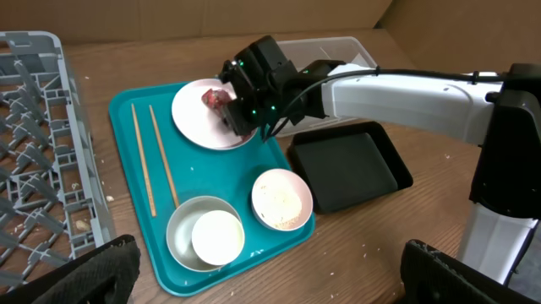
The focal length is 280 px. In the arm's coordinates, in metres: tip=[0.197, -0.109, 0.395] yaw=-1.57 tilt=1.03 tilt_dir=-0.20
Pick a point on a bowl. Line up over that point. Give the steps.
Bowl: at (282, 203)
Going straight down, the gripper lands at: (187, 300)
Offset right in the image ≈ 0.153 m
Offset up in the image ≈ 0.171 m
Image right, in the arm's axes = (cos(yaw), sin(yaw)) = (cos(-1.57), sin(-1.57)) = (0.001, -1.000)
Image up, in the arm's axes = (-sin(yaw), cos(yaw)) = (1.000, 0.001)
Move = offset right × image right + offset up × image up = 0.153 × (0.001, -1.000) + 0.171 × (1.000, 0.001) = (0.171, -0.153) m
Goal = tip + move = (0.197, -0.109) + (0.171, -0.153) = (0.368, -0.262) m
Length of the move = √(0.171² + (-0.153)²) = 0.229 m
Already lined up (within 0.02 m)? 0.229 ≥ 0.02, so no
